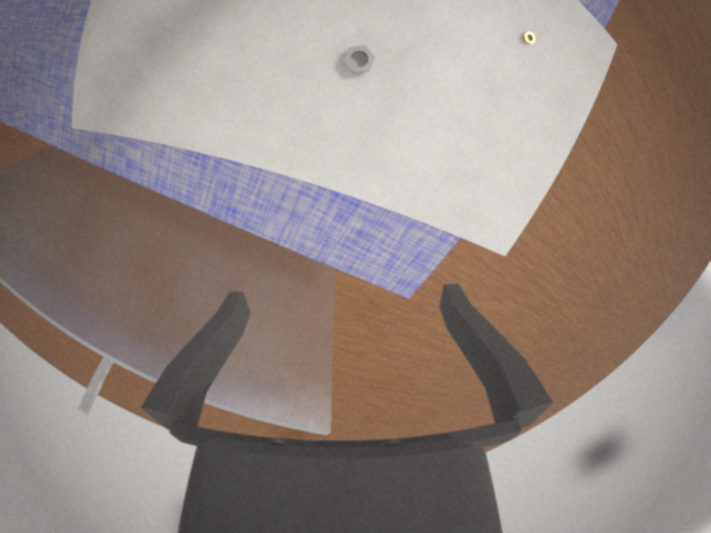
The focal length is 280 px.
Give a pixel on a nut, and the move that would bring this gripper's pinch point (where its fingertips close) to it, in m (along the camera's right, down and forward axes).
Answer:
(364,52), offset (0.015, -0.212, 0.058)

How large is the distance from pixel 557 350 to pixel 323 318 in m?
2.27

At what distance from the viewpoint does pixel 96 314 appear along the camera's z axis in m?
0.35

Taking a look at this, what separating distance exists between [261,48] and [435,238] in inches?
11.54

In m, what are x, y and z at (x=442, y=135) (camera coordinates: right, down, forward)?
(0.092, -0.137, 0.261)

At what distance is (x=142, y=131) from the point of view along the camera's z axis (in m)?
0.23

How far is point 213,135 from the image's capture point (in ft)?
0.82

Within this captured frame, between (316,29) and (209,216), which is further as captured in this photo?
(209,216)

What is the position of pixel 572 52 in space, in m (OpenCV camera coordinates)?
(0.253, -0.250, 0.184)

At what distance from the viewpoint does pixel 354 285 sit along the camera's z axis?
4.454ft

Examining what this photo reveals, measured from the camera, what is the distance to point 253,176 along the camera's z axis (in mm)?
282

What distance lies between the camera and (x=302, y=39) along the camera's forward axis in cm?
19.9

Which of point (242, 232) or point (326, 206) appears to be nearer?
point (326, 206)

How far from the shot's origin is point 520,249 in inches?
49.54

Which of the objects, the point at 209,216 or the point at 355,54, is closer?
the point at 355,54

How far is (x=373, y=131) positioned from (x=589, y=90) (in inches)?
11.34

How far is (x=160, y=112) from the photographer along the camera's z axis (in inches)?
8.77

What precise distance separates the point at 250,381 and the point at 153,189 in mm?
364
